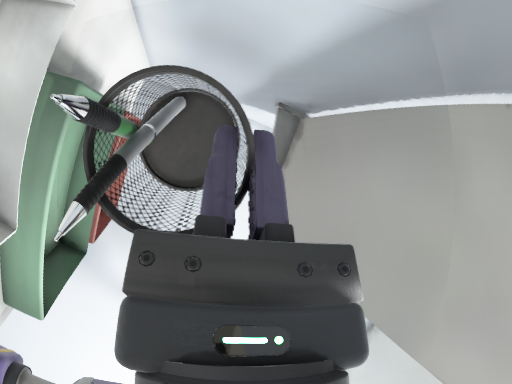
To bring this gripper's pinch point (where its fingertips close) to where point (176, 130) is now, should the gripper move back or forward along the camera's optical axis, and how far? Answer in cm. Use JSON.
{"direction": "forward", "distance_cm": 6.3}

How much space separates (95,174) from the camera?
9.9 centimetres

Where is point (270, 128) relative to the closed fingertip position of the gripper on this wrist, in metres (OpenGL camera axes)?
(0.063, 0.223, -0.844)

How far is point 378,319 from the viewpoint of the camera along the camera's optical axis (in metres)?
0.248

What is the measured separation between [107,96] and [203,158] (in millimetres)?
111

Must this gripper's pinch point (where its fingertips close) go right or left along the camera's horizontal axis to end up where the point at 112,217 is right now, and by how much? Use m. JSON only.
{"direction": "left", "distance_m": 0.063}

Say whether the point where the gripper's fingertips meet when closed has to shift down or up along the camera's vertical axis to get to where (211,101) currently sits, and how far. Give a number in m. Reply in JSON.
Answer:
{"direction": "up", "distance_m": 0.045}

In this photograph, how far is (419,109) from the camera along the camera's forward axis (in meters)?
0.282

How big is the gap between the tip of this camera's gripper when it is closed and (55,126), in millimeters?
173

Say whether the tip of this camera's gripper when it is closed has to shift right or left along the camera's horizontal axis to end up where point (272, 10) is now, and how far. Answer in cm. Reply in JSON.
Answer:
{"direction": "right", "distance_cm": 2.5}

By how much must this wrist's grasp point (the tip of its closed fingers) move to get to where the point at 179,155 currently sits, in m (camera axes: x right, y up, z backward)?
(-0.056, 0.003, -0.070)

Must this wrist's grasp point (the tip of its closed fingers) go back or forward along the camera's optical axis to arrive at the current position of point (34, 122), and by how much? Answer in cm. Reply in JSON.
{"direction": "forward", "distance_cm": 2.9}

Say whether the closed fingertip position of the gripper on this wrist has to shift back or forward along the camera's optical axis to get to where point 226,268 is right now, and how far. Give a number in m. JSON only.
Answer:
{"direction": "back", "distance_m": 0.062}

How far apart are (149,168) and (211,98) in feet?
0.245

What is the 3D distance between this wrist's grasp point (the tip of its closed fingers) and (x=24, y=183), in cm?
20.8

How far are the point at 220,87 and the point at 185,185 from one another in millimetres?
120

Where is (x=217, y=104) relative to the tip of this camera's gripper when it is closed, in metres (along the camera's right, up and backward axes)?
(-0.024, 0.042, -0.062)

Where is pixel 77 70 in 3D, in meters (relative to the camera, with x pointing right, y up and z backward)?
(-0.222, 0.151, -0.234)

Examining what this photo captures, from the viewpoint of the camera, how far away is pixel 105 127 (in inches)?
3.53

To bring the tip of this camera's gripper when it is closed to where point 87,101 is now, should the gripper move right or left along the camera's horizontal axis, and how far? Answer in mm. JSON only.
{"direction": "left", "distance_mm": 50}
